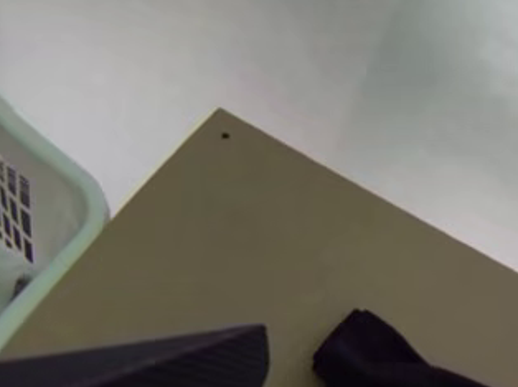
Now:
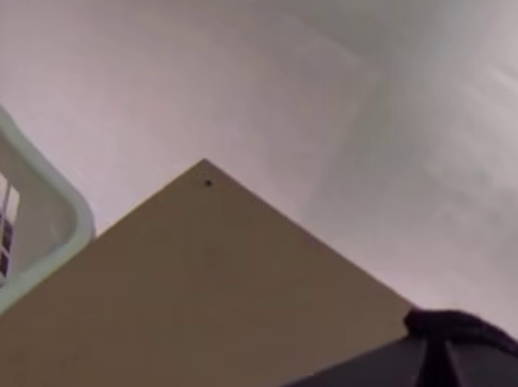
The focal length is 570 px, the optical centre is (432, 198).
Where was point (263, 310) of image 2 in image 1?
[297, 266]
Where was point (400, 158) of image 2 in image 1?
[430, 83]
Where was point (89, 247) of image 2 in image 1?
[107, 229]
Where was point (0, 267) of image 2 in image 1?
[26, 253]
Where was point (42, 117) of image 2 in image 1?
[53, 82]
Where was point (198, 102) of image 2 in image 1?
[208, 46]
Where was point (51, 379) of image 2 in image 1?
hidden
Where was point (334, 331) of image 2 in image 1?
[375, 279]
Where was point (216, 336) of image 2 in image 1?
[250, 304]
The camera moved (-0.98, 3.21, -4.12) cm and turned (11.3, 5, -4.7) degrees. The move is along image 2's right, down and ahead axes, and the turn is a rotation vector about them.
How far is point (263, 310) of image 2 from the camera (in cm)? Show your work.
Same point in image 1: (297, 266)
Lens distortion: too large to triangulate
Depth ≈ 42.5 cm
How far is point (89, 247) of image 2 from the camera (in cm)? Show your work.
Same point in image 1: (107, 229)
Lens distortion: too large to triangulate
Depth ≈ 36.9 cm
